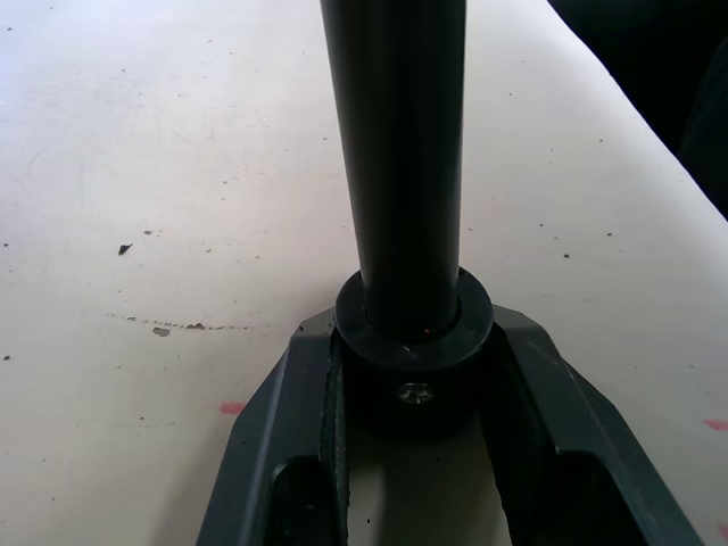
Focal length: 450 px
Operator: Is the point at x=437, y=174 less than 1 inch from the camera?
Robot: No
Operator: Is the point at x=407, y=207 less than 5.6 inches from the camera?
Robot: Yes
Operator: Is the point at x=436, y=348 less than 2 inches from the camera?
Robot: No
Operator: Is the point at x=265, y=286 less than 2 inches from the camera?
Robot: No
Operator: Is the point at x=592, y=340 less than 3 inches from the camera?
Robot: No
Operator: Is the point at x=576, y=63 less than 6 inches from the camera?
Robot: No
